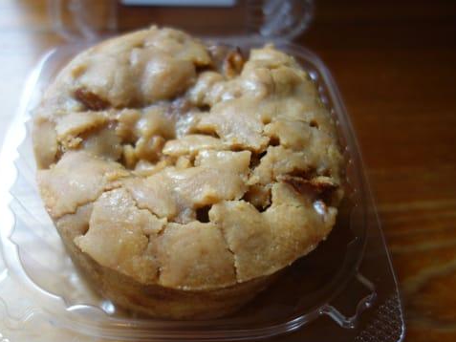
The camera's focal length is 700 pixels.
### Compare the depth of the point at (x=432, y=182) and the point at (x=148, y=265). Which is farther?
the point at (x=432, y=182)

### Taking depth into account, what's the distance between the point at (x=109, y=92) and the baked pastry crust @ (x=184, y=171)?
~1.7 inches

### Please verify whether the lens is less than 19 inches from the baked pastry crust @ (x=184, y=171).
yes

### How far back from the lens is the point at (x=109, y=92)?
~9.6 inches

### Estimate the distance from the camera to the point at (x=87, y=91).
~9.6 inches

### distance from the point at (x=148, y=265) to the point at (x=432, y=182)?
~5.5 inches

